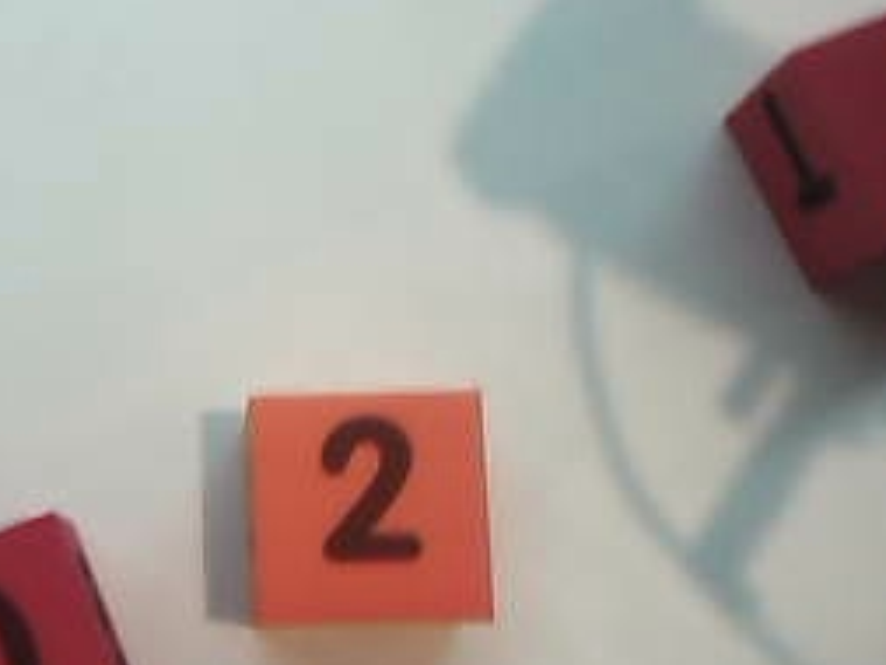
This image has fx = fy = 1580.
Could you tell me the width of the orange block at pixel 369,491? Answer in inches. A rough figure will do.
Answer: 2 inches
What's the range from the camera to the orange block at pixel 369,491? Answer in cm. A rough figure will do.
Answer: 34 centimeters
